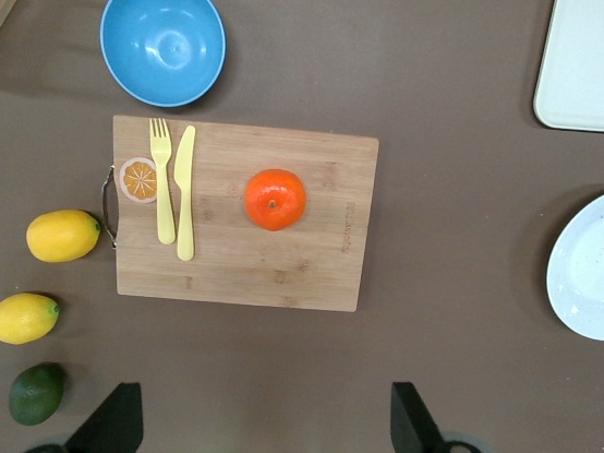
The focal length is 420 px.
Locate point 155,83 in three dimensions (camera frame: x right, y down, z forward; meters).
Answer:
(-0.173, -0.168, 0.495)

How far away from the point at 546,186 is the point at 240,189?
0.408 m

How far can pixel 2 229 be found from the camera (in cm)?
55.2

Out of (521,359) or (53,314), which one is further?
(521,359)

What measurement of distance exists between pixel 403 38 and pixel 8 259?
592 mm

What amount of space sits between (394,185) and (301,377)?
31.0 centimetres

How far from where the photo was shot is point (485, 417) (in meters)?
0.655

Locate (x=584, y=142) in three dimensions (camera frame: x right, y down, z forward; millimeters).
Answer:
(371, -110, 557)

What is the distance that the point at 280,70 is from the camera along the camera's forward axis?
1.704 feet

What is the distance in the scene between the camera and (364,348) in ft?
2.021

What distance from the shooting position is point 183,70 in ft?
1.648

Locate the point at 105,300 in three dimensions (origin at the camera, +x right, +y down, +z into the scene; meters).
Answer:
(-0.276, 0.104, 0.583)

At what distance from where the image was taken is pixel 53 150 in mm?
530

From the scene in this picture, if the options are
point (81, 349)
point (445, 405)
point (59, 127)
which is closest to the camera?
point (59, 127)

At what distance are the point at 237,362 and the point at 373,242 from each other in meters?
0.264

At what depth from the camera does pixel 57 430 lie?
63.3cm

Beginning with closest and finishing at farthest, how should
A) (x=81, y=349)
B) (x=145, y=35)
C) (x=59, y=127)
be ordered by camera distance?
(x=145, y=35)
(x=59, y=127)
(x=81, y=349)

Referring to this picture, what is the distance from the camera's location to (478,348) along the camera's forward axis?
0.625 metres

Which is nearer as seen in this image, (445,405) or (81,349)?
(81,349)

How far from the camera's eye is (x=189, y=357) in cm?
60.9

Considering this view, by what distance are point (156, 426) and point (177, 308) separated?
0.203 m

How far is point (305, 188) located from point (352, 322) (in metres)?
0.207

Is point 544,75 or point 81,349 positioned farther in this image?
point 81,349
